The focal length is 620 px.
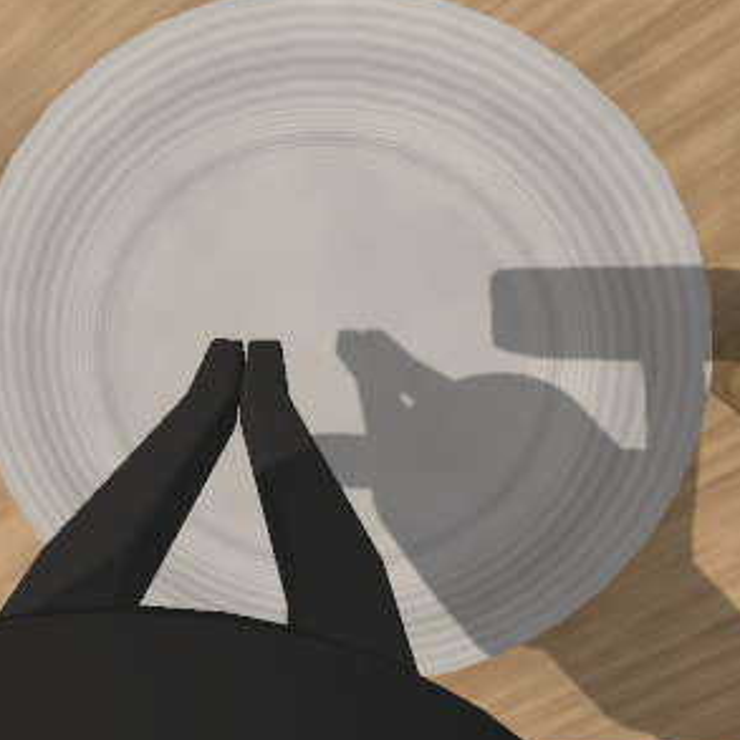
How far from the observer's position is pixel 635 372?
0.20 meters

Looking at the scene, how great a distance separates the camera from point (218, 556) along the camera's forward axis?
0.22m

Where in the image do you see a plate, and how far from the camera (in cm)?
(392, 284), 19.1 cm

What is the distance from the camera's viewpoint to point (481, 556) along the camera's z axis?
0.728 ft

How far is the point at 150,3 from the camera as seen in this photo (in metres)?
0.16

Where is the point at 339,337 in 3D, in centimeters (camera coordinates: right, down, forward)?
(-1.0, -1.2, 19.7)

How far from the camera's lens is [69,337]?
188mm

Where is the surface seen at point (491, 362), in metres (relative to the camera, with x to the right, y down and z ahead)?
(0.036, -0.004, 0.202)

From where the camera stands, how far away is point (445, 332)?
19.7 centimetres

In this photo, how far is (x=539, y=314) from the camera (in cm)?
19.4

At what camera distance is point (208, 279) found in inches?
7.40
